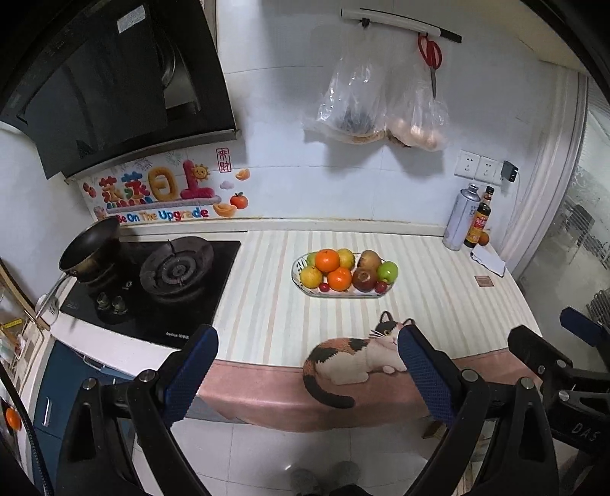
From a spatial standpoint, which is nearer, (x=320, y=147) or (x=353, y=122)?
(x=353, y=122)

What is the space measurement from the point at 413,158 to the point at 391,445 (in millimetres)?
1273

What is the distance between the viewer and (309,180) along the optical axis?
688mm

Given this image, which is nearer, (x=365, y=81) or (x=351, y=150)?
(x=365, y=81)

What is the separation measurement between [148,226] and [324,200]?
2.325 ft

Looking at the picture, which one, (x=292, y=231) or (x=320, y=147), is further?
(x=292, y=231)

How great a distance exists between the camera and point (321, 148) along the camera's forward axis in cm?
61.5

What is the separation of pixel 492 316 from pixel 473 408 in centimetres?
68.7

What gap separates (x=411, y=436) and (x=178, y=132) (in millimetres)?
1590

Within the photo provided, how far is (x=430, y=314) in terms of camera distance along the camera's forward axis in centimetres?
54.3

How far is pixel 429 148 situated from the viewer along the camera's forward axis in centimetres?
49.3

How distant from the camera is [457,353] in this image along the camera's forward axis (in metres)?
0.453

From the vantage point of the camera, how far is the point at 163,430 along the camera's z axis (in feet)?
0.149

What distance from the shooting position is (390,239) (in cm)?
77.6

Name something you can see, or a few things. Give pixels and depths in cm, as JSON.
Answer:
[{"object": "wall sticker", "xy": [160, 216], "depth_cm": 77.7}]

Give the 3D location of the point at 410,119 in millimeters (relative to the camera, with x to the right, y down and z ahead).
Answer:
(253, -340, 457)

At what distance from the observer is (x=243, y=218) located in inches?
31.13

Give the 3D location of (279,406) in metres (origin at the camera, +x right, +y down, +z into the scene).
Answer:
(-0.055, 0.293, 0.397)
